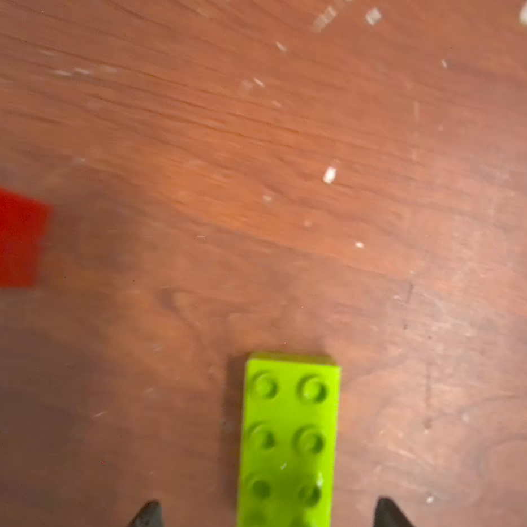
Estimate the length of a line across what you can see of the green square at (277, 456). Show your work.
Physical span ≈ 3.1 cm
Edges: (241, 454), (335, 460)
Span in pixels = √((335 − 241)² + (460 − 454)²) = 94 px
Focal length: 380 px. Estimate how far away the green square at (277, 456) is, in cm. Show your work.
Distance = focal length × physical span ÷ span in pixels = 380 × 3.1 ÷ 94 = 12.5 cm
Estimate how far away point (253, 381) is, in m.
0.13
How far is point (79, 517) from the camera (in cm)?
15.5
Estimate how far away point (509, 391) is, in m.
0.14
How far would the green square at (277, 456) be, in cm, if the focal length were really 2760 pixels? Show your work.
Distance = focal length × physical span ÷ span in pixels = 2760 × 3.1 ÷ 94 = 91.0 cm
